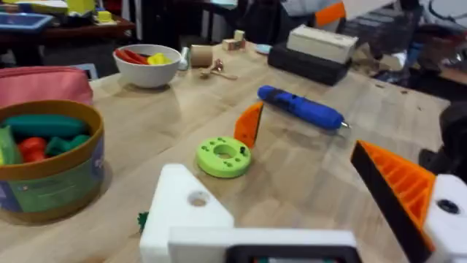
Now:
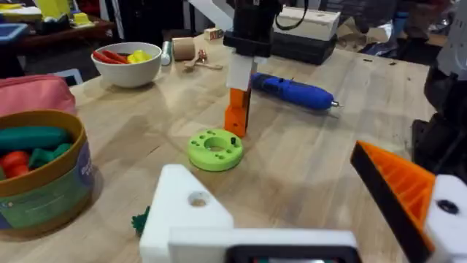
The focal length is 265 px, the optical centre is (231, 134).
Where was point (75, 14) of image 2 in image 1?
[99, 12]
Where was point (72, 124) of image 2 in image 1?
[91, 117]
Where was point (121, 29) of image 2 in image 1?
[140, 30]
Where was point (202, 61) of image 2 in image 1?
[218, 69]
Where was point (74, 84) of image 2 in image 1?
[90, 78]
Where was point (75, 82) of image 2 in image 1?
[90, 77]
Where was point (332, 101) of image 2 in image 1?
[342, 122]
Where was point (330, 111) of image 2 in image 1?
[339, 131]
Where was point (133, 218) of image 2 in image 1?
[140, 214]
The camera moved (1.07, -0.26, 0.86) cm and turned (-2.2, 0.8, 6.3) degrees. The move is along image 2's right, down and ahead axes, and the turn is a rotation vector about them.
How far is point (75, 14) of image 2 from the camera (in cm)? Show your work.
Match in image 1: (99, 12)
Lens distortion: small
Corrected for the turn = (99, 12) rotated by (2.2, -0.8, -6.3) degrees = (78, 14)
Disparity in x = 78 - 75 = 3 px, too small to triangulate
Depth by eye ≈ 140.3 cm
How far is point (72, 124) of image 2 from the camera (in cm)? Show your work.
Match in image 1: (91, 117)
Lens distortion: small
Corrected for the turn = (91, 117) rotated by (2.2, -0.8, -6.3) degrees = (84, 122)
Disparity in x = 84 - 72 = 12 px
Pixels from centre = 84 - 231 = -147 px
Depth = (focal length × move right - pixels from centre × move ahead) / disparity = (265 × 1.07 - (-147) × 0.86) / 12 = (283.55 - (-126.42)) / 12 = 409.97 / 12 = 34.2 cm
